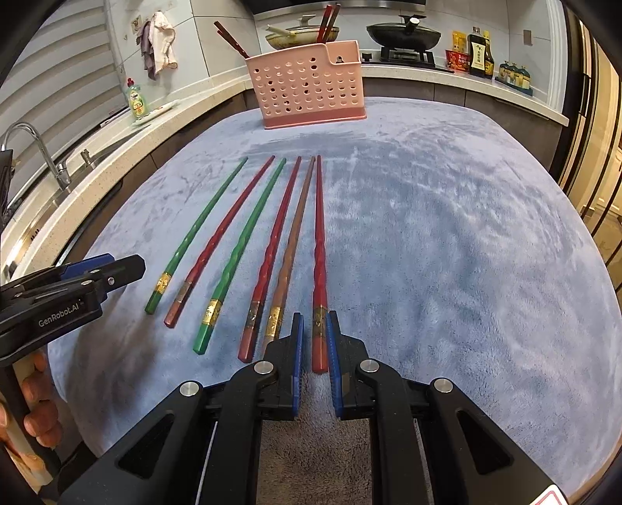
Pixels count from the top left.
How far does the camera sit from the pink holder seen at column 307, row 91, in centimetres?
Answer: roughly 32.4 centimetres
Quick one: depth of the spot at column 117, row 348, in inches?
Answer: roughly 5.6 inches
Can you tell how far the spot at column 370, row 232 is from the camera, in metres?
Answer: roughly 0.180 metres
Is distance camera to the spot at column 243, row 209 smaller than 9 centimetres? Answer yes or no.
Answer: no
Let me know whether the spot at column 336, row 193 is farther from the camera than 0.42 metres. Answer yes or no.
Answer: no
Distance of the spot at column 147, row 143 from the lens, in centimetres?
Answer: roughly 37.9 centimetres
